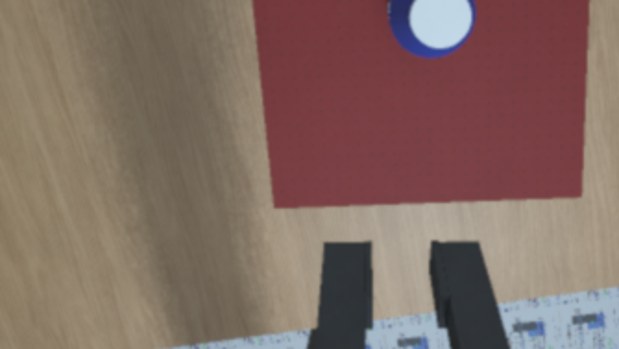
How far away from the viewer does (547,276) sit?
0.46 m

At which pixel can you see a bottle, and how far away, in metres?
(431, 13), 0.240 metres

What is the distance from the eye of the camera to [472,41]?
395 millimetres

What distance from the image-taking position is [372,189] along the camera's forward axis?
0.45 meters

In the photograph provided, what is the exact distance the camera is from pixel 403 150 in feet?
1.43

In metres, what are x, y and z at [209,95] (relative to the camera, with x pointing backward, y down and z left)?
(-0.445, -0.070, 0.085)

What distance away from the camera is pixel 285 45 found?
0.42m

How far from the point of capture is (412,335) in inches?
62.41

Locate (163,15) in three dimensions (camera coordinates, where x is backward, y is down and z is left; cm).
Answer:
(-42.8, -13.4, 12.1)

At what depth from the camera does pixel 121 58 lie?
44.6cm

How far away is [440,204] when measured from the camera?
1.469ft
